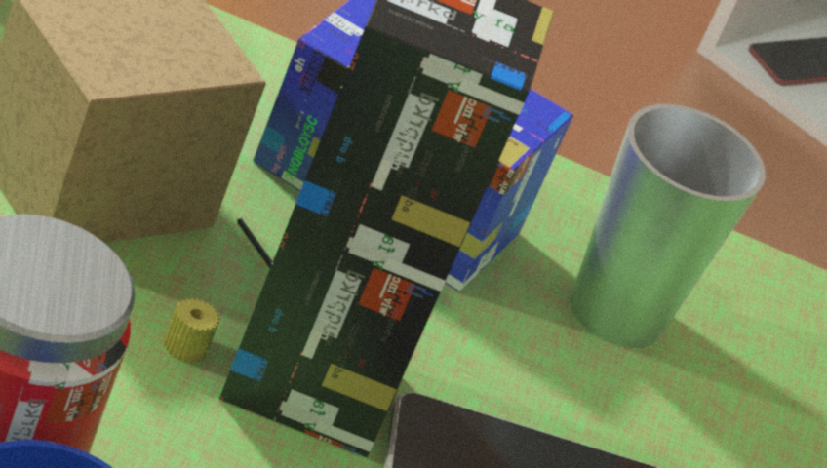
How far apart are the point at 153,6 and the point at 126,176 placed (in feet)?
0.28

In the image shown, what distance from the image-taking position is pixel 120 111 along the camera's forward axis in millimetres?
1306

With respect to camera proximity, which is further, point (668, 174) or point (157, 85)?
point (668, 174)

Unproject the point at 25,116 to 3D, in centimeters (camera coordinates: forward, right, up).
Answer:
(134.0, -17.9, 5.4)

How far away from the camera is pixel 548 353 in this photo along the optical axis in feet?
4.63

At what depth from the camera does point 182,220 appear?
138.3 cm

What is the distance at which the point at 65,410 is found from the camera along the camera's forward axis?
3.677 feet

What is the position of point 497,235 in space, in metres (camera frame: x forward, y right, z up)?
(1.429, 0.042, -0.001)

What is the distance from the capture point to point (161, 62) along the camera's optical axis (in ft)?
4.36

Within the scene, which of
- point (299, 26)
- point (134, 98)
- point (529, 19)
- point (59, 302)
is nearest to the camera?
point (59, 302)

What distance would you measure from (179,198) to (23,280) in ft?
0.86

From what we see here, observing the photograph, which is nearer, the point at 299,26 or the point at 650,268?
the point at 650,268

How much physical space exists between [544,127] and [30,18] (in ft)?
0.85

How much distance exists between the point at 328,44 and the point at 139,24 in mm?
104

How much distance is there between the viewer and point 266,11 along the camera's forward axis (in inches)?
125.22

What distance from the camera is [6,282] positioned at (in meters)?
1.11

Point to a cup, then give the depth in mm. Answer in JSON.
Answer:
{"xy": [662, 220], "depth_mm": 1375}

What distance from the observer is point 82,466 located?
111.5cm
